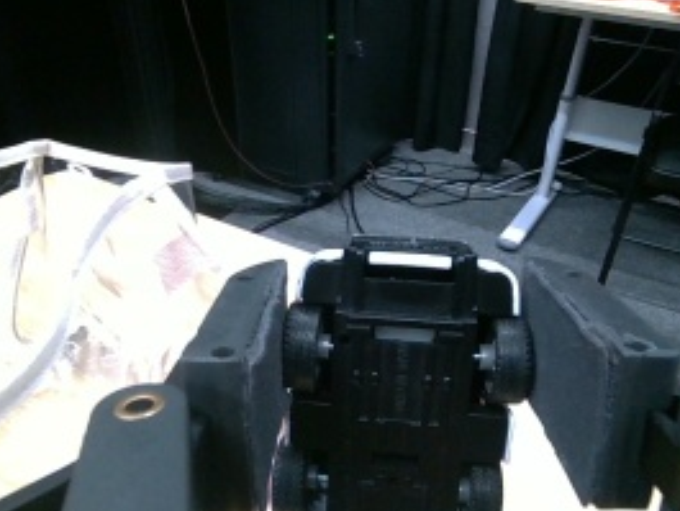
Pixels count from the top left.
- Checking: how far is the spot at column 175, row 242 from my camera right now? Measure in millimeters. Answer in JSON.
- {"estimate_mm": 294}
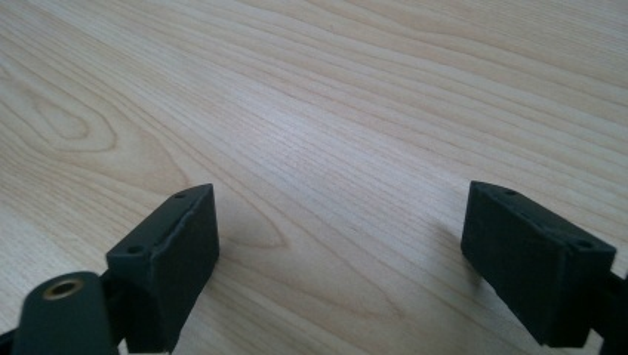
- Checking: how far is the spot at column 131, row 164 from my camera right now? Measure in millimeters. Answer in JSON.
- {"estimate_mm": 119}
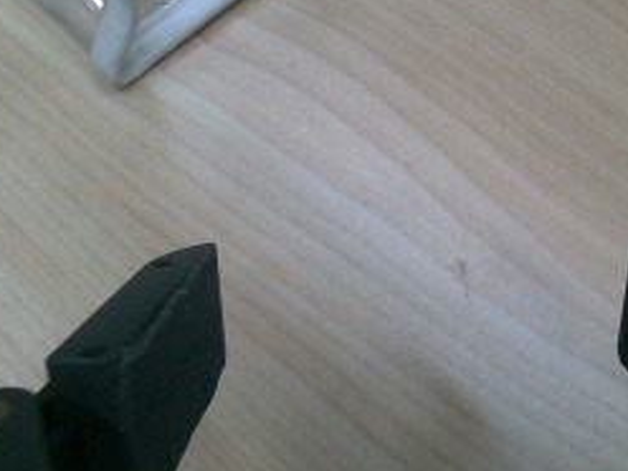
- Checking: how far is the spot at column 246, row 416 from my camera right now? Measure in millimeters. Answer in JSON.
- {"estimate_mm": 124}
